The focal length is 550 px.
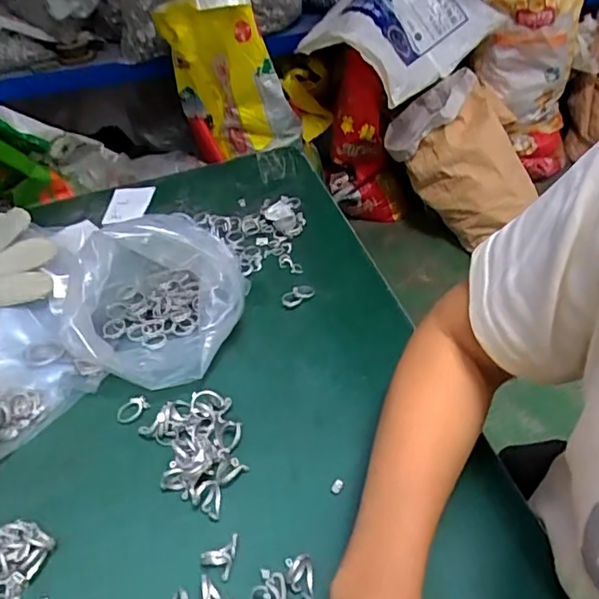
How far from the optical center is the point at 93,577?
394mm

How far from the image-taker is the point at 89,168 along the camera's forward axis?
5.543 feet

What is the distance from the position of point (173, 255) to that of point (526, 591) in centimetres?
37.3

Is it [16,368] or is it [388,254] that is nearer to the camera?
[16,368]

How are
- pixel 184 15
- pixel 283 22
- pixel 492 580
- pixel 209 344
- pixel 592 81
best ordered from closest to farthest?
pixel 492 580
pixel 209 344
pixel 184 15
pixel 283 22
pixel 592 81

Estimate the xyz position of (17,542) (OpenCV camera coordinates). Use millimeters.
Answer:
(-192, 165, 393)

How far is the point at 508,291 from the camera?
32.2 cm

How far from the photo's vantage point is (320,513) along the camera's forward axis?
40.3cm

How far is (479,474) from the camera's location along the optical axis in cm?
39.8

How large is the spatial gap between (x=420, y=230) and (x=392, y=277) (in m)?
0.308

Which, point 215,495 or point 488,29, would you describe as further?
point 488,29

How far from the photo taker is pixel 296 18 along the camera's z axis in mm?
1599

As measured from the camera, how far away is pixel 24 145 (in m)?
1.543

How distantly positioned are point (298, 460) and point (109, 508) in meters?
0.145

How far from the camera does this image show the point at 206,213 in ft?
2.198

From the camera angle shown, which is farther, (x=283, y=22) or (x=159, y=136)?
(x=159, y=136)

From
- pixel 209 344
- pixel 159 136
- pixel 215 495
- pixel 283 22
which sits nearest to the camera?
pixel 215 495

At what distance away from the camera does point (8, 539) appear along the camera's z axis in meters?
0.393

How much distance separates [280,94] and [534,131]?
0.901 metres

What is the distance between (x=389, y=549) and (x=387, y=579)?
0.015 meters

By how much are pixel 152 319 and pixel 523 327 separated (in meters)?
0.374

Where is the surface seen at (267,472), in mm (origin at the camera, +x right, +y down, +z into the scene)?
(-24, 132, 429)

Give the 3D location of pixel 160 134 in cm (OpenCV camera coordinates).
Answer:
(-52.0, -62.1, 208.0)
